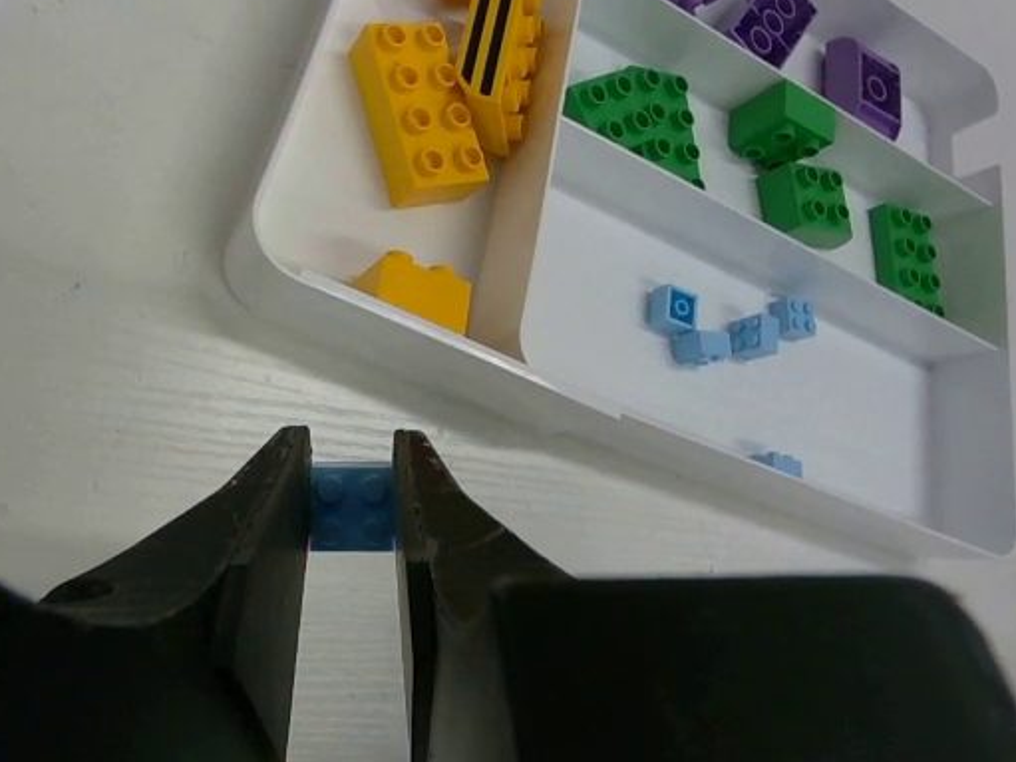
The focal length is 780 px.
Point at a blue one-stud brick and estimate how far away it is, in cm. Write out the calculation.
Position in the image: (352, 494)
Endpoints: (352, 464), (352, 550)
Size in the image = 550 − 464 = 86 px
Physical size ≈ 1.5 cm
Distance = focal length × physical size ÷ size in the image = 780 × 1.5 ÷ 86 = 13.6 cm
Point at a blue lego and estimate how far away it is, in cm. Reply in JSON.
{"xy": [798, 325], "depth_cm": 34.1}
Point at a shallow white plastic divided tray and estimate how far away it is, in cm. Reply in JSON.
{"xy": [891, 404], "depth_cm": 37.4}
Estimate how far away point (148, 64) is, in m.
0.261
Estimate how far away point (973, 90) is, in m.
0.418
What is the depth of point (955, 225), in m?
0.404
